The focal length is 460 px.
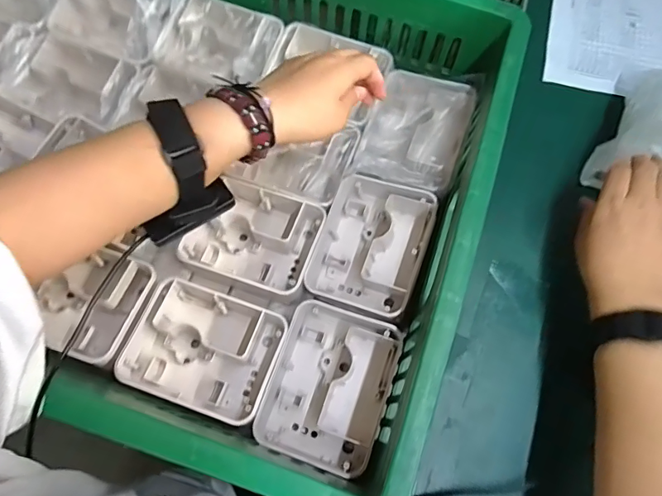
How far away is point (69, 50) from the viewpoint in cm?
50.7

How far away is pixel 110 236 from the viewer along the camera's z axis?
1.005 ft

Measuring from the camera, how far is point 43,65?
50.4cm

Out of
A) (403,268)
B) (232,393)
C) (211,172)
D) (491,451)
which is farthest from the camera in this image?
(403,268)

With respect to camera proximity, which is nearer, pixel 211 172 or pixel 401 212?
pixel 211 172

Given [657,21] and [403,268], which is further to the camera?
[657,21]

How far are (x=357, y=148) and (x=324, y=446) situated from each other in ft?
0.94

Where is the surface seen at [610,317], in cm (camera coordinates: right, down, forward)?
(20.4, 5.0, 33.6)

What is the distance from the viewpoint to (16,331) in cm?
25.9

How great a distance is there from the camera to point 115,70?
1.652 feet

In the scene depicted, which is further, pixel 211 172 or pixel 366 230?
pixel 366 230

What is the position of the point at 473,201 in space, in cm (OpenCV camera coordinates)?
(11.5, -3.8, 37.2)

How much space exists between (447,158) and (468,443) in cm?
26.4

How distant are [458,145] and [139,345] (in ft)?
1.19

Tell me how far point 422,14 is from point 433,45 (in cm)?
3.4

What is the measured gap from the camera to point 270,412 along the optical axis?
1.369ft

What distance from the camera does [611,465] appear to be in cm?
29.3

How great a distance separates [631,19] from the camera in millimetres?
524

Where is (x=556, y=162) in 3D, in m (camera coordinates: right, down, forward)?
(0.221, -0.084, 0.452)

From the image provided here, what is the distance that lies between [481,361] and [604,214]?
157 mm

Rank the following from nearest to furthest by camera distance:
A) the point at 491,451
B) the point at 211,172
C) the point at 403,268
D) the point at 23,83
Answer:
1. the point at 211,172
2. the point at 491,451
3. the point at 403,268
4. the point at 23,83

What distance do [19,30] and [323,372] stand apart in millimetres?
499

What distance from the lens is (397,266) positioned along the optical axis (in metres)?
0.46
